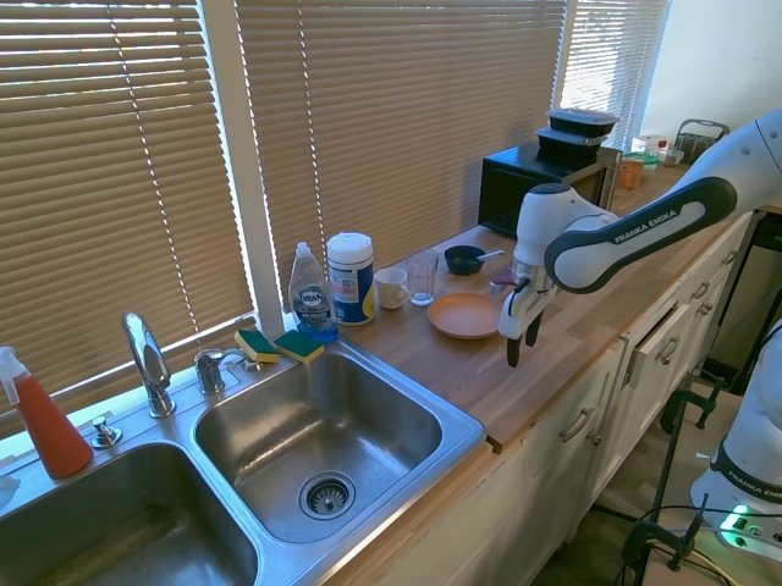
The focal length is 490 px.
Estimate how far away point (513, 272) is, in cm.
88.8
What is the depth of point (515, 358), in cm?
94.5
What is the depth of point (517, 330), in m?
0.86
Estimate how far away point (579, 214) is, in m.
0.80
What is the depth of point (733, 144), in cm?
63.4
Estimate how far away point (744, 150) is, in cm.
62.2
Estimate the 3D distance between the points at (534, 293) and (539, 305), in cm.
6.0
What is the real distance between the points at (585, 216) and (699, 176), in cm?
18.0
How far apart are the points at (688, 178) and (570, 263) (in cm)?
18.5
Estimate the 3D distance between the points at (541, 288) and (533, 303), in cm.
4.3
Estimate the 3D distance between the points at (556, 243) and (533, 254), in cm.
10.2
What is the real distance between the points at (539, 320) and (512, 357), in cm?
10.4
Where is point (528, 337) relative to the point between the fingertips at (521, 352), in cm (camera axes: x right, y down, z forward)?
2.1, -2.8, 2.2
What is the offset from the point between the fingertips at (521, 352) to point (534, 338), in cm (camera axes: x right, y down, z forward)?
3.2, -2.6, 1.4
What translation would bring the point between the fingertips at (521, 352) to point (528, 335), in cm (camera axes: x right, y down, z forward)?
2.1, -3.3, 2.0
